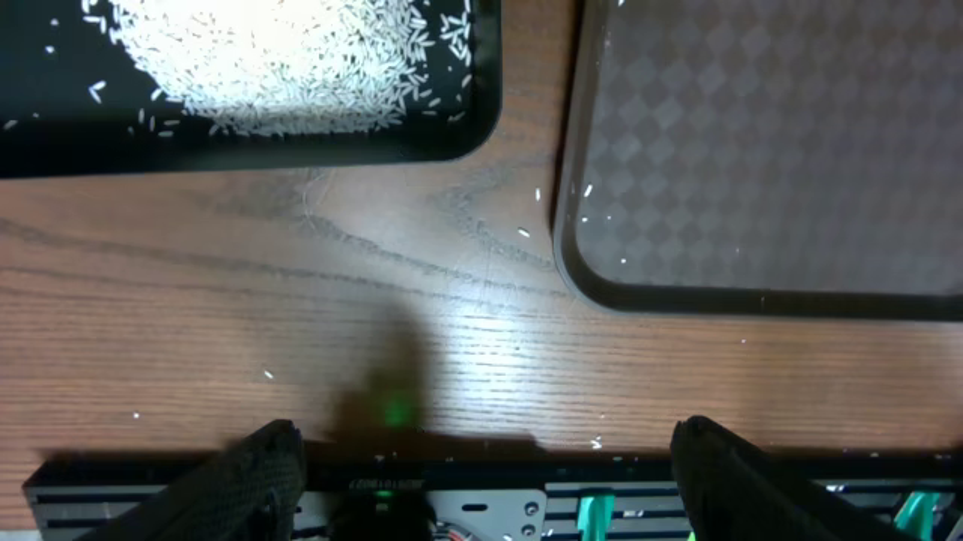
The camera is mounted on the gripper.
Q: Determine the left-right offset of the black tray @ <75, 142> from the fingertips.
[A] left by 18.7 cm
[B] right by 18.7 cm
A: A
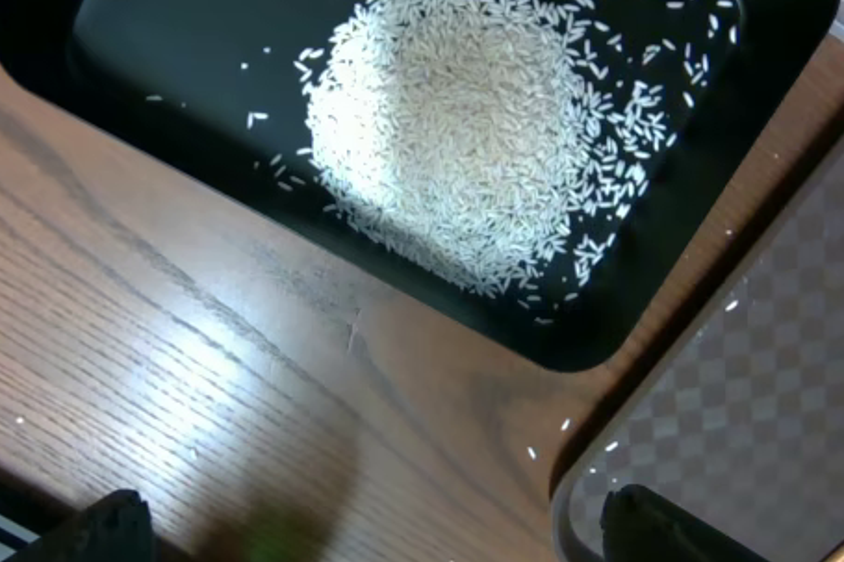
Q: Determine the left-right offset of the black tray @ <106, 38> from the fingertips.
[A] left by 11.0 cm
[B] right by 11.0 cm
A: A
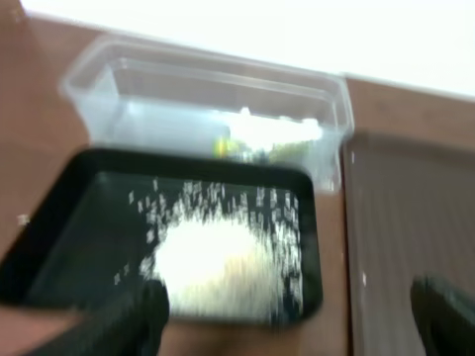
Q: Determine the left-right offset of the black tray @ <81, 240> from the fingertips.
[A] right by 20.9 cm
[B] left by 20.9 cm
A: B
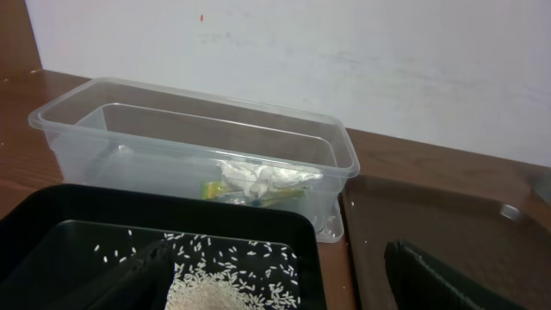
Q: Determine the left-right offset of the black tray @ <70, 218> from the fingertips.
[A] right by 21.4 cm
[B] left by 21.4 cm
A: B
